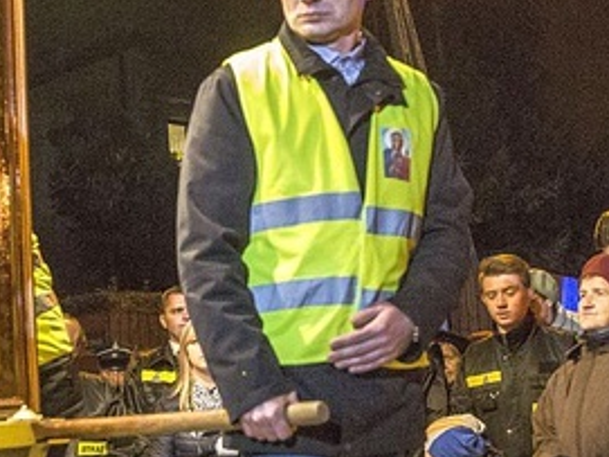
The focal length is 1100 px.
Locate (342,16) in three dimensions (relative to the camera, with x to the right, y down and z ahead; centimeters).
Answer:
(9, -53, 286)

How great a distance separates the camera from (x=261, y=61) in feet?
9.34

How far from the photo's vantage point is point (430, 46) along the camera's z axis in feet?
45.0

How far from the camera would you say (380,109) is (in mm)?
2812

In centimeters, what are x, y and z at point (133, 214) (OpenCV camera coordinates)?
(-296, -23, 1897)

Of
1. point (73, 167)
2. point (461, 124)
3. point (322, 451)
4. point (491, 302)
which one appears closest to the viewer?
point (322, 451)

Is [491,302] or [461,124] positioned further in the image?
[461,124]

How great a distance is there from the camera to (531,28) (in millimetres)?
15734

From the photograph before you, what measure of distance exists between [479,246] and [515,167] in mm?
1216

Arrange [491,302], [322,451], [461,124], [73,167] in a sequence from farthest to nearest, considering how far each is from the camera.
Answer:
1. [73,167]
2. [461,124]
3. [491,302]
4. [322,451]

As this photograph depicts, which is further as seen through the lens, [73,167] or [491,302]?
[73,167]

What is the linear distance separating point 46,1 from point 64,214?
14.8 ft

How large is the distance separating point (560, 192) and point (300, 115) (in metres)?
13.1

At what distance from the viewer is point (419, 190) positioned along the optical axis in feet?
9.37

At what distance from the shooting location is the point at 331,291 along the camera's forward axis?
2.64 meters

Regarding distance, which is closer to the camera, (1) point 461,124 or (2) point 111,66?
(1) point 461,124

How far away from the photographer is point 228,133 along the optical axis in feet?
8.99

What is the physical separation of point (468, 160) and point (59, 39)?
405 inches

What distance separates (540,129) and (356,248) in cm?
1330

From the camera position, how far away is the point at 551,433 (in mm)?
5136

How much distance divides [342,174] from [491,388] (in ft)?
12.1

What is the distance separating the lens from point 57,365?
3.75 m

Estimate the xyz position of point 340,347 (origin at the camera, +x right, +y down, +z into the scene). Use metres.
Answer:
(0.08, 0.28, 2.59)
